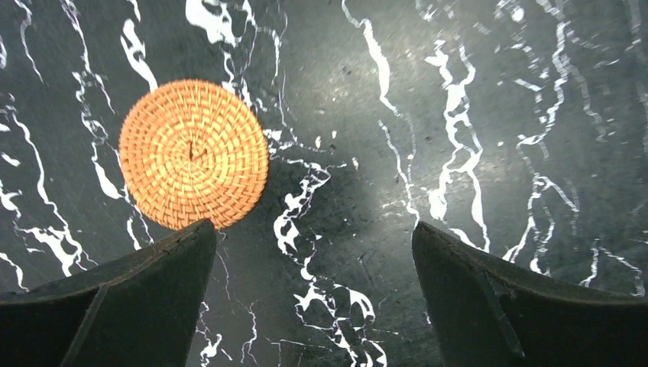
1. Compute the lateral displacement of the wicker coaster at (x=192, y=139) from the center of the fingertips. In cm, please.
left: 7.9 cm
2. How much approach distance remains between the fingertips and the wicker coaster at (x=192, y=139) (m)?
0.077 m
